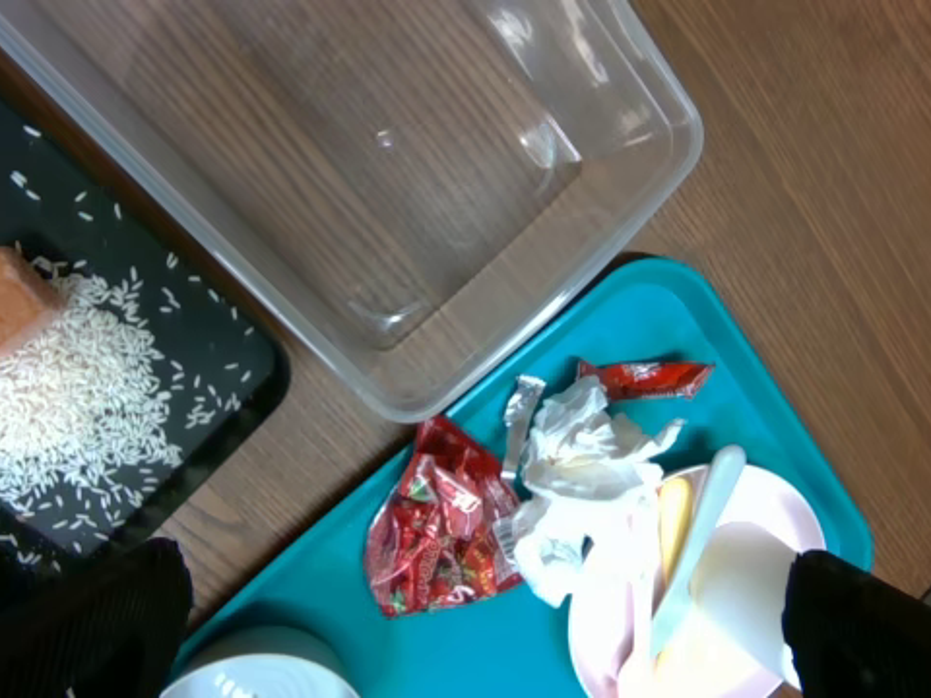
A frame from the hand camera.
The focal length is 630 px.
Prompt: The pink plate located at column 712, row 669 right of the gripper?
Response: yes

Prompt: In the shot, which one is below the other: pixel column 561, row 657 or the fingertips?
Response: pixel column 561, row 657

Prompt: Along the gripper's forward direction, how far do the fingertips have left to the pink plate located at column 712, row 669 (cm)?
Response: 21.5

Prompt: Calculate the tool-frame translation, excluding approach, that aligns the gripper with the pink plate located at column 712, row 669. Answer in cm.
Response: right 15.2 and down 30.8

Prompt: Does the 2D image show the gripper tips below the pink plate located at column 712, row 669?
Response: no

